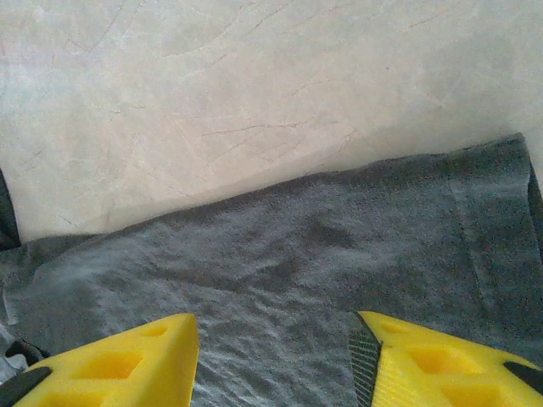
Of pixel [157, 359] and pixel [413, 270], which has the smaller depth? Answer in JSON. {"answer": "pixel [157, 359]"}
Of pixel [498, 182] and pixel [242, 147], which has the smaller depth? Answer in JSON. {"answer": "pixel [498, 182]"}
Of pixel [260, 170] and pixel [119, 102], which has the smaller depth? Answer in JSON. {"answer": "pixel [260, 170]"}
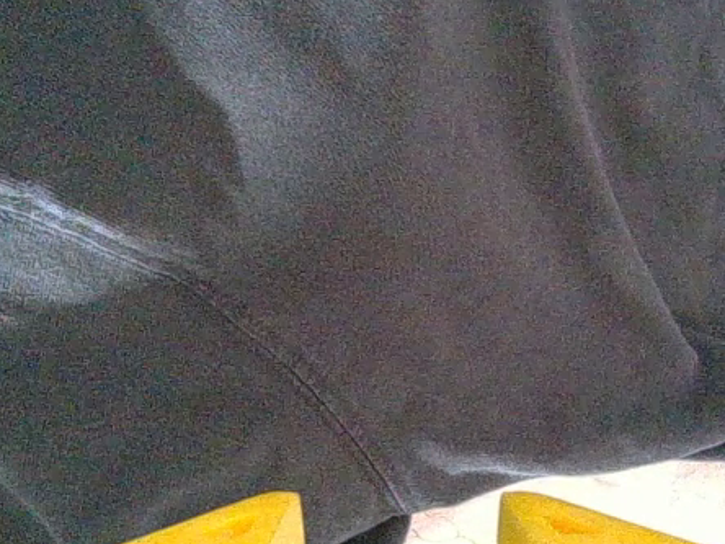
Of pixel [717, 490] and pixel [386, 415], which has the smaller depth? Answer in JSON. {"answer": "pixel [386, 415]"}
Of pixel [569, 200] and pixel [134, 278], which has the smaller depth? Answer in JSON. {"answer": "pixel [134, 278]"}
